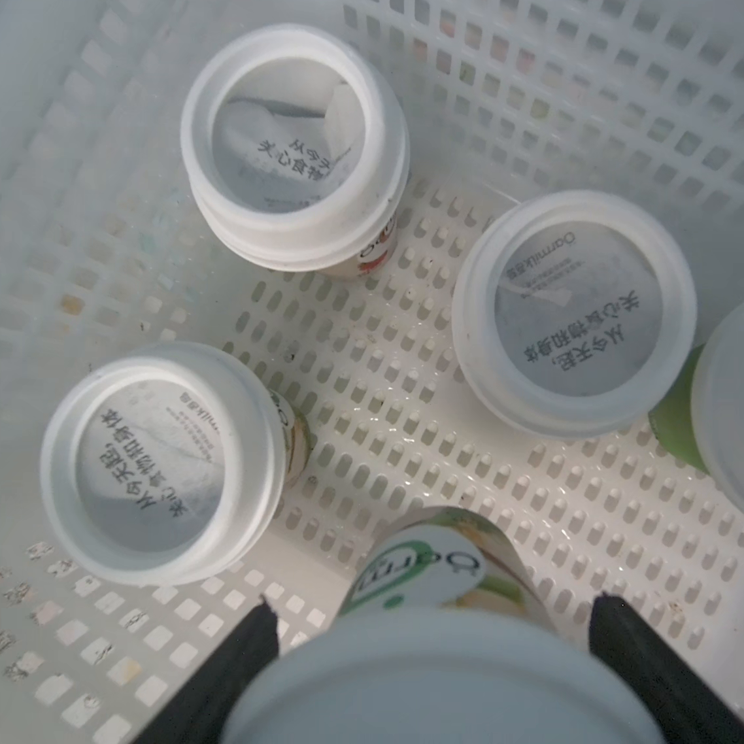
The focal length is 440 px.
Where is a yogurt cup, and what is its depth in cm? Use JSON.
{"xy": [173, 451], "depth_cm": 14.6}
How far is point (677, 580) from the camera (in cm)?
20.2
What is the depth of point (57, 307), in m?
0.150
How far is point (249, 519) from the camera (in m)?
0.140
